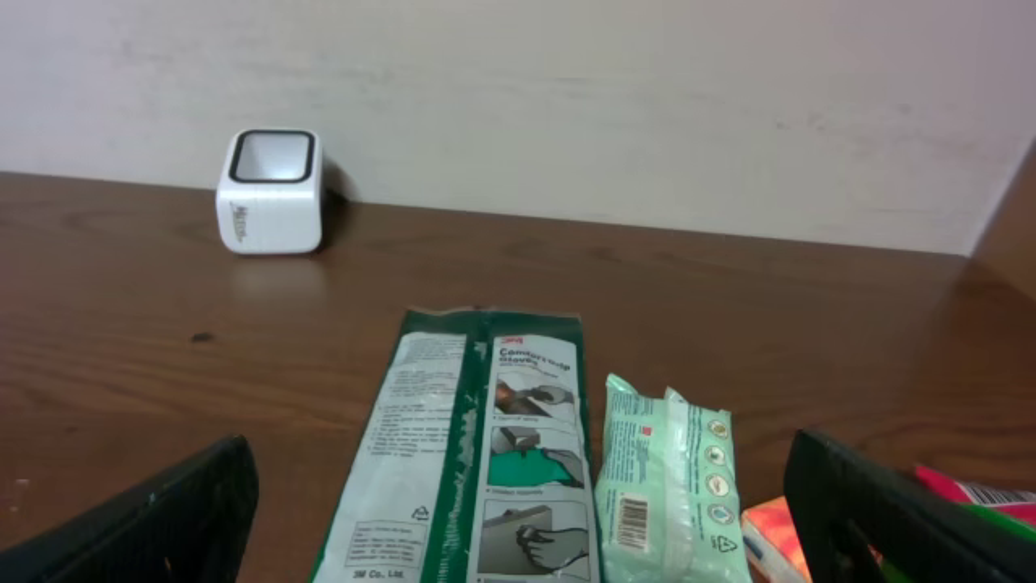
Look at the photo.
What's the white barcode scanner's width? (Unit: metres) 0.090 m.
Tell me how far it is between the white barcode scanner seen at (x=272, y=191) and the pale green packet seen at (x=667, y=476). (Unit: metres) 0.390 m.
